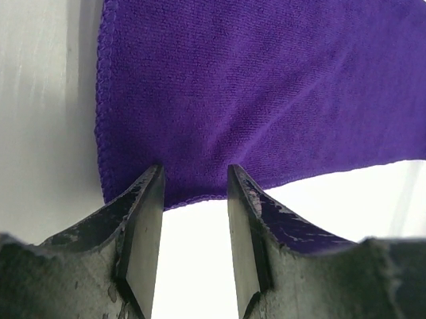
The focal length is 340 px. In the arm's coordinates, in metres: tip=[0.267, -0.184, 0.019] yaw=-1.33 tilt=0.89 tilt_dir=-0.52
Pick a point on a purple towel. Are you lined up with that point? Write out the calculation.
Purple towel: at (270, 73)
Spot straight below the gripper: (180, 166)
Gap right in the image ~ 0.060 m
Gap up in the image ~ 0.037 m
Image right, in the arm's axes = (cos(yaw), sin(yaw)) = (cos(-1.33), sin(-1.33)) = (0.238, -0.971)
Image up, in the arm's axes = (-sin(yaw), cos(yaw)) = (0.971, 0.238)
Move = gap right * image right + gap up * image up = 0.060 * (0.238, -0.971) + 0.037 * (0.971, 0.238) = (0.050, -0.049) m
Target = tip + move = (0.267, -0.184) + (0.050, -0.049) = (0.317, -0.233) m
Length of the move = sqrt(0.050**2 + (-0.049)**2) = 0.070 m
Lined up (within 0.02 m)? 0.070 >= 0.02, so no
